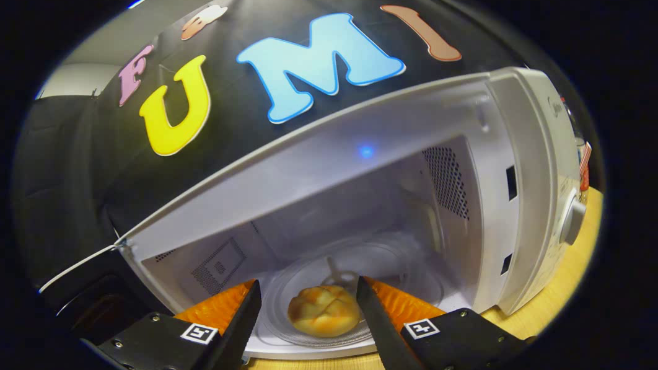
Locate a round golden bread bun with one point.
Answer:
(324, 310)

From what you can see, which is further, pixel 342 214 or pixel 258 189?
pixel 342 214

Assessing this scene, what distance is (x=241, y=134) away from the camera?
41.6cm

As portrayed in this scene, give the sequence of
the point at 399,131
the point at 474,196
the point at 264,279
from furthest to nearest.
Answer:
the point at 264,279 → the point at 474,196 → the point at 399,131

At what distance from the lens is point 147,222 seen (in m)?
0.09

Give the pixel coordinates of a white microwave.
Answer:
(525,176)

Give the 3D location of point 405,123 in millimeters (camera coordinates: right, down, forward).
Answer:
(35, -32, 83)

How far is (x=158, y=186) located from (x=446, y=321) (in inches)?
26.54

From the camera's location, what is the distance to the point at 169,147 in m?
0.42

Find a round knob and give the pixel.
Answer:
(571, 219)

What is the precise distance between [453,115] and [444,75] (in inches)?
18.43

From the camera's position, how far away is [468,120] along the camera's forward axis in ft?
0.28

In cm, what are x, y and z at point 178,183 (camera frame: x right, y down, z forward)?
(-40.5, -1.4, 44.1)

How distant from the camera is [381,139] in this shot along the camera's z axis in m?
0.09

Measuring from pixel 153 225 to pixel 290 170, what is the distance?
10.2 cm

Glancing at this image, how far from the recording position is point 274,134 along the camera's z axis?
41.4 centimetres

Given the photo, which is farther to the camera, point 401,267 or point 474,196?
point 401,267

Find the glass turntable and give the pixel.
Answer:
(395, 268)

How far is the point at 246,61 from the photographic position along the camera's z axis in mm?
381

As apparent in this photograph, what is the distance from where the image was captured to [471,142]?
0.09 m

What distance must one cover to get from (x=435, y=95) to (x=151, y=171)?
674 mm
